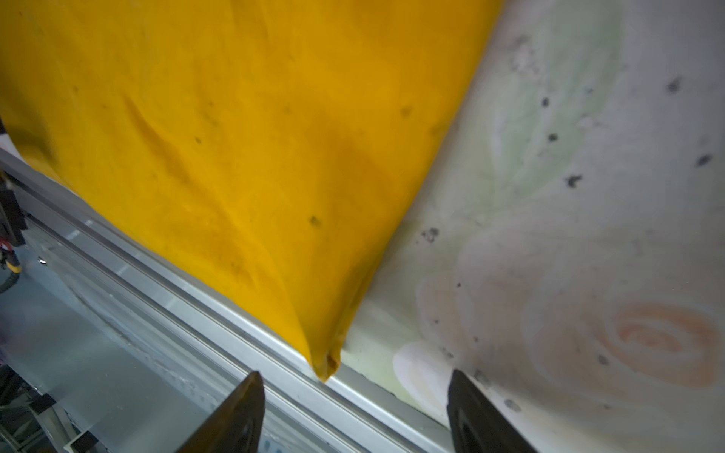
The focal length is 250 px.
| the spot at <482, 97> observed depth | 2.7 in |
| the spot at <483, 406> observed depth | 2.8 in |
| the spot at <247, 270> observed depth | 4.6 in |
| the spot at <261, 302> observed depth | 4.7 in |
